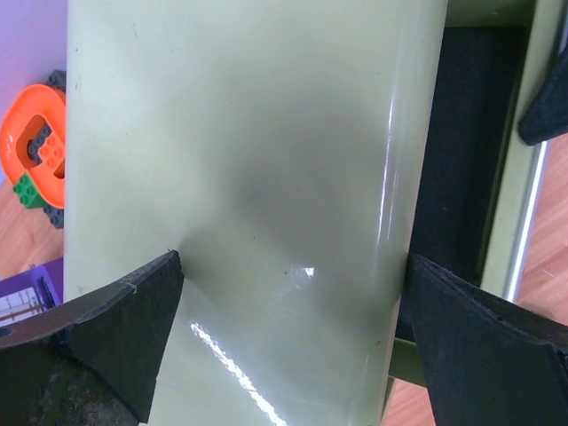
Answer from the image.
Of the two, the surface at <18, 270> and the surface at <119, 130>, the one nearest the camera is the surface at <119, 130>.
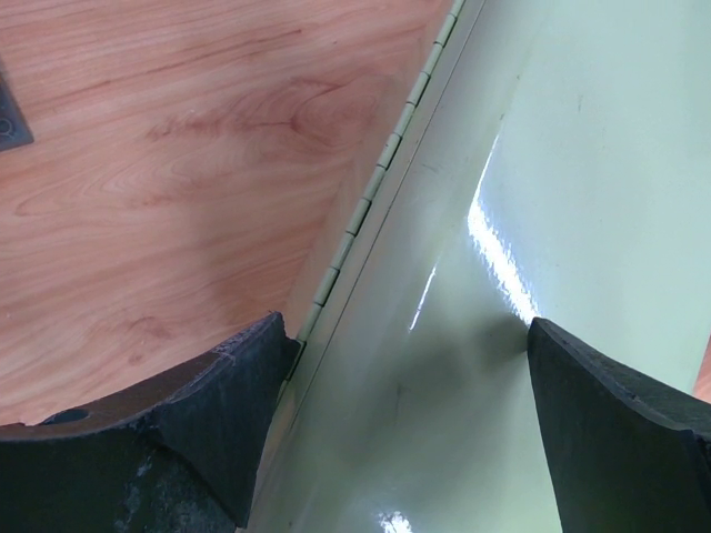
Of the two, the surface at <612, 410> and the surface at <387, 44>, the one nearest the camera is the surface at <612, 410>.
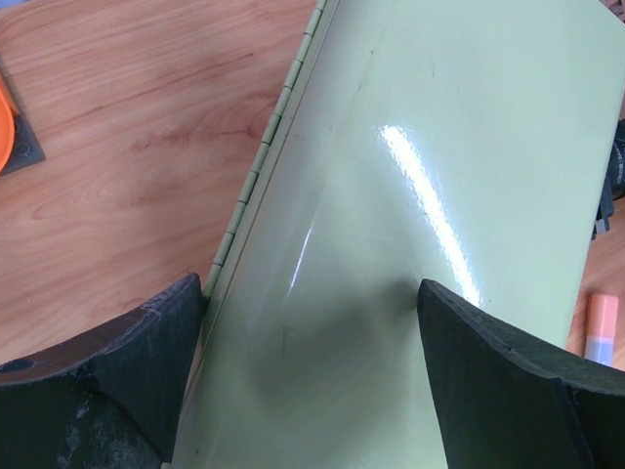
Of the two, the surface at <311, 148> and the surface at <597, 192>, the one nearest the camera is the surface at <311, 148>.
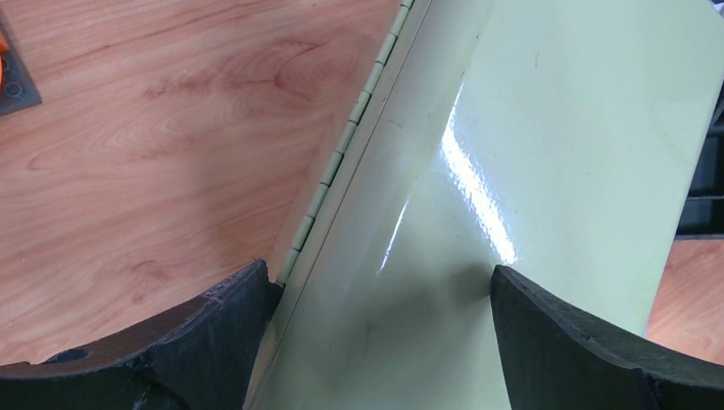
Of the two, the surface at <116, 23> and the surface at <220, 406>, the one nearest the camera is the surface at <220, 406>.
